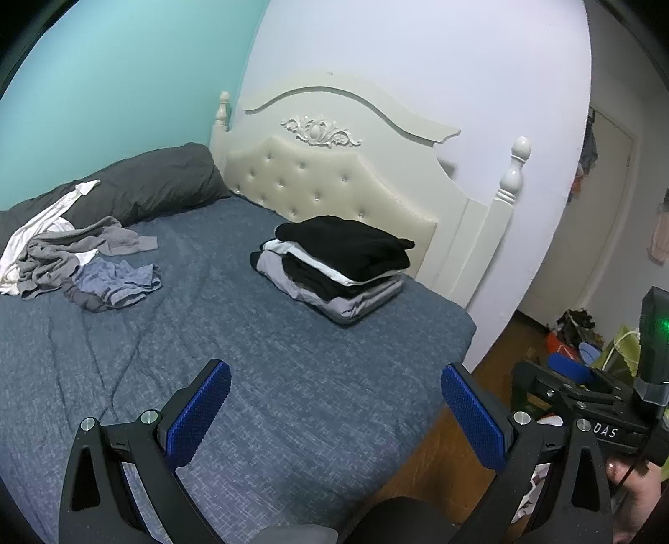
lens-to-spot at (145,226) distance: 80 centimeters
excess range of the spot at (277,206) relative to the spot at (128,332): 65 centimeters
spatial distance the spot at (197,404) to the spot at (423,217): 80 centimeters
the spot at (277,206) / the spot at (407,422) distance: 96 centimeters
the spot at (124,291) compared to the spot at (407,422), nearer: the spot at (407,422)
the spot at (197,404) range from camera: 7 centimeters
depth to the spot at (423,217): 76 centimeters
